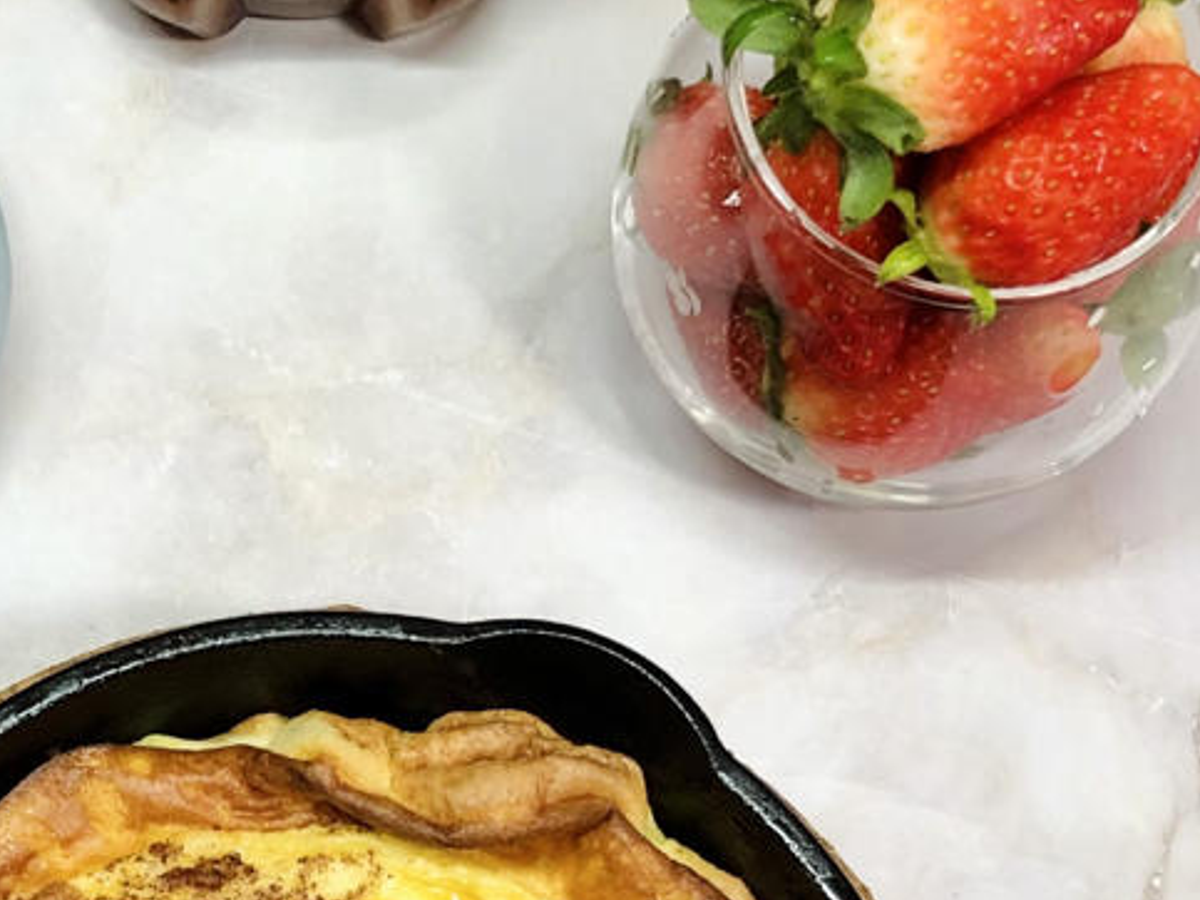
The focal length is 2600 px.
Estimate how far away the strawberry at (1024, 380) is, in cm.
39.1
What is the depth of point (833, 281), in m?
0.38
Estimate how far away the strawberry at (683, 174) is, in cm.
40.2
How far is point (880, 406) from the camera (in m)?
0.40
